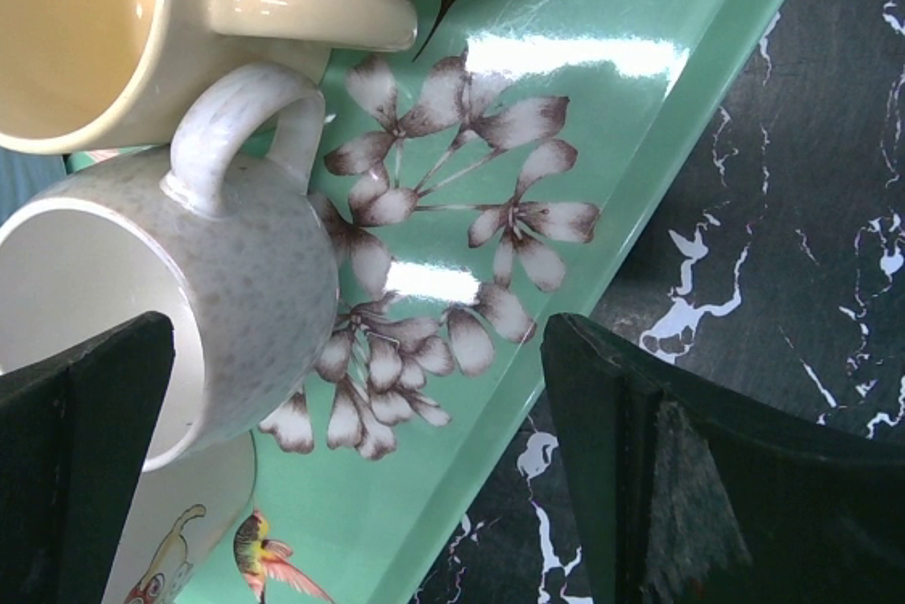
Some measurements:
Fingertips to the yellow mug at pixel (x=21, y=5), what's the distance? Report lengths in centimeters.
approx. 13.7 cm
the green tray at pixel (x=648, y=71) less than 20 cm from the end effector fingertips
yes
